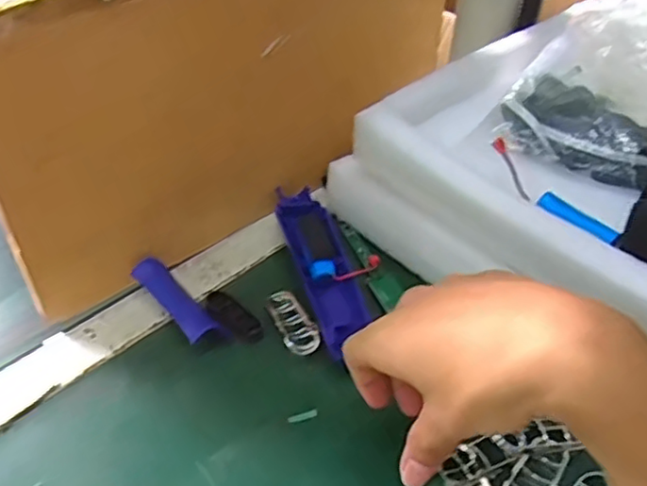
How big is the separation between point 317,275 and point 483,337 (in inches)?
8.15

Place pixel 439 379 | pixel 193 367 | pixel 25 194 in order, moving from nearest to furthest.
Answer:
pixel 439 379
pixel 25 194
pixel 193 367

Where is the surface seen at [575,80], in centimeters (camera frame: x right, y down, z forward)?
(19.3, -12.4, 50.1)

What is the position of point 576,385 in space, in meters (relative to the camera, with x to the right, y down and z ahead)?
(0.090, 0.051, 0.231)

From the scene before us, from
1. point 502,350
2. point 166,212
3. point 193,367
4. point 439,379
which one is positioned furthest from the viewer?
point 166,212

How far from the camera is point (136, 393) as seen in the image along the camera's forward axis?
385 millimetres

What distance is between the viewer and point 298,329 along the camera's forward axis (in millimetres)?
420

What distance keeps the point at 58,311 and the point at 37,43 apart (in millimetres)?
173

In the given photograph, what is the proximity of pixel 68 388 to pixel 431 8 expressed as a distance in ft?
1.315

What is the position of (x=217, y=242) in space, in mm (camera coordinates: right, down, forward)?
(-81, -1, 487)

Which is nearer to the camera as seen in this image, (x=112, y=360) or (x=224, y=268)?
(x=112, y=360)

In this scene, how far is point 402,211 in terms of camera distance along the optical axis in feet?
1.480

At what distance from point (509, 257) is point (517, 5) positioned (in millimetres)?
301

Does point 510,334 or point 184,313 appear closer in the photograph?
point 510,334

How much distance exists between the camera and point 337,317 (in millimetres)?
412

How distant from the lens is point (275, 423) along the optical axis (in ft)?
1.222

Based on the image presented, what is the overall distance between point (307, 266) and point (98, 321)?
14.9cm

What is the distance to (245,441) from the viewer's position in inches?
14.26

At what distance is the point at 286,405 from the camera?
381mm

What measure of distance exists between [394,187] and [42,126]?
0.227m

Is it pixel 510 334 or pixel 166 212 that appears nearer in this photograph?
pixel 510 334

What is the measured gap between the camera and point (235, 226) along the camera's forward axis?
1.628ft

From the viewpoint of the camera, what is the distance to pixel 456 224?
0.411 m
